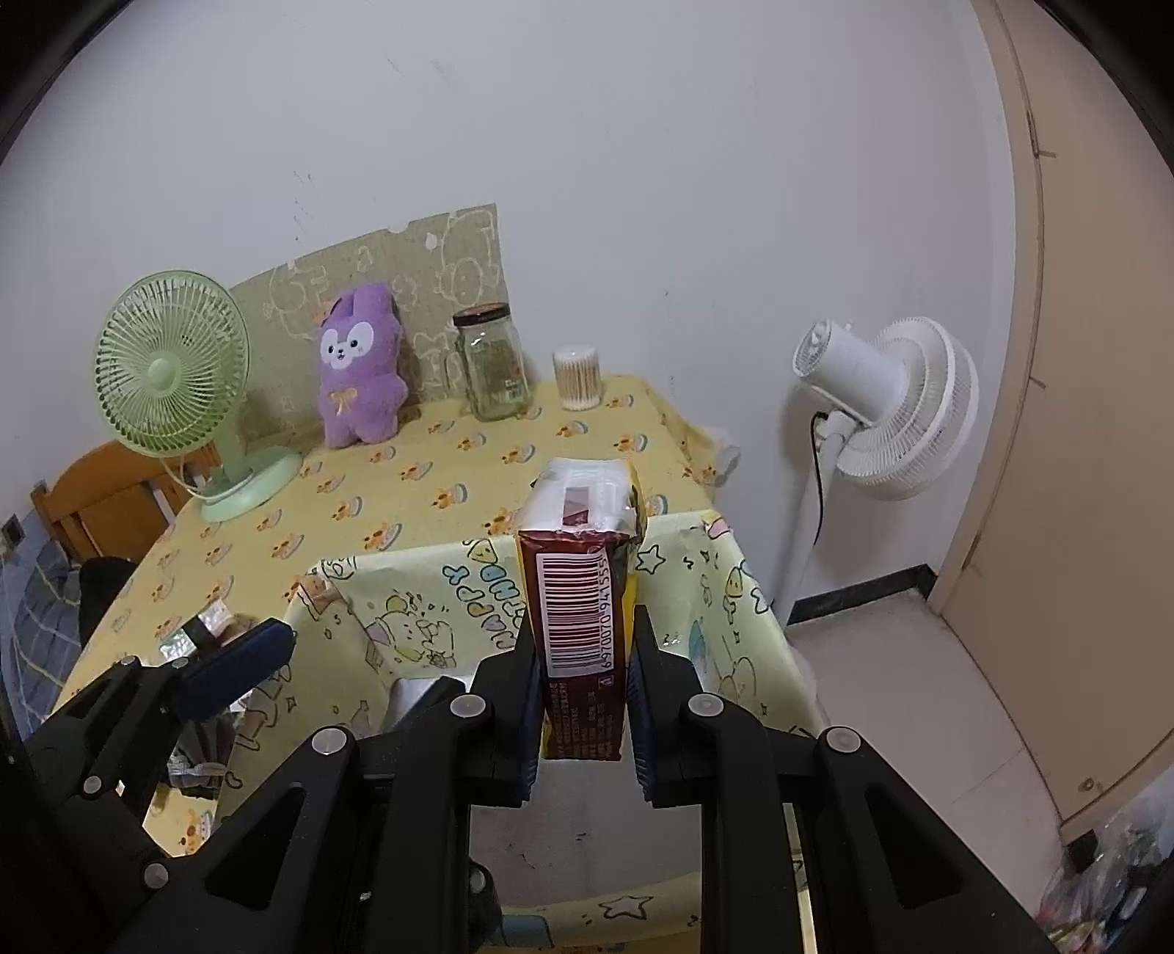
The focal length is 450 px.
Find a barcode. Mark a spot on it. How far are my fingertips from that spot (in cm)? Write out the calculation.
Where the fingertips would meet: at (587, 630), depth ≈ 12.9 cm
Barcode: at (572, 581), depth ≈ 8.6 cm
Ahead = object depth − fingertip depth = 8.6 − 12.9 = -4.3 cm
Right of the fingertips ≈ -0.3 cm
Down from the fingertips ≈ -2.2 cm
Total distance = √(ahead² + right² + down²) = √((-4.3)² + (-0.3)² + (-2.2)²) = 4.8 cm
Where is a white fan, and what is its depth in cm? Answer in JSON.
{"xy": [902, 392], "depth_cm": 50.3}
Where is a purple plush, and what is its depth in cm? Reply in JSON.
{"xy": [360, 392], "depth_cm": 53.3}
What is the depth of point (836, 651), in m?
1.026
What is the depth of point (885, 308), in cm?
63.6
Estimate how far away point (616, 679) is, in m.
0.097
